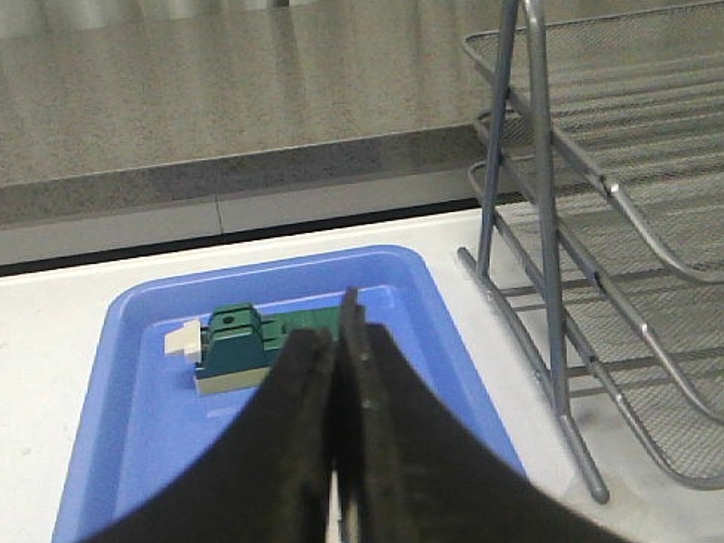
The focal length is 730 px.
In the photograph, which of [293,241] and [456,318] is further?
[293,241]

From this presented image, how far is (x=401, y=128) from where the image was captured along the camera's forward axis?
690 millimetres

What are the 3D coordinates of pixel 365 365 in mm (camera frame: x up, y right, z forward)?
(-13, 0, 101)

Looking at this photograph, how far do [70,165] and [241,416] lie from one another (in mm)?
657

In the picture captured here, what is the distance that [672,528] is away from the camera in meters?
0.42

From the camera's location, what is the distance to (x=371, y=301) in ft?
2.02

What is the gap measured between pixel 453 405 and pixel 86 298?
0.35 meters

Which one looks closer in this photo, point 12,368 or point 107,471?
point 107,471

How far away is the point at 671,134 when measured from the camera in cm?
56.2

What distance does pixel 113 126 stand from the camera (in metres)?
0.76

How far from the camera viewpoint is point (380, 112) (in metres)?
0.73

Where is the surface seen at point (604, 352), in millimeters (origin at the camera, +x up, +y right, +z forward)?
(-56, 171, 530)

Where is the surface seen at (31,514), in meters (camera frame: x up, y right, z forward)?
(-0.149, -0.205, 0.463)

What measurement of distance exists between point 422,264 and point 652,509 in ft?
0.81

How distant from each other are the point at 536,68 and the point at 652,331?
15.3cm

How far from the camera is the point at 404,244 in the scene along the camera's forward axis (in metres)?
0.69

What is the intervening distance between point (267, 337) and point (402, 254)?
15.0cm

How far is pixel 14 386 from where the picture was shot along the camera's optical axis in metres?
0.56

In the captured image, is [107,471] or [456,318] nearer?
[107,471]

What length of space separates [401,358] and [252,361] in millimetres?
434

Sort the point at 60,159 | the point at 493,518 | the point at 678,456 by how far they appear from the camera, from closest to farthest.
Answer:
the point at 493,518 < the point at 678,456 < the point at 60,159

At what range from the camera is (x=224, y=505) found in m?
0.07

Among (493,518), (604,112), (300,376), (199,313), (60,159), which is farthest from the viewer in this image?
(60,159)
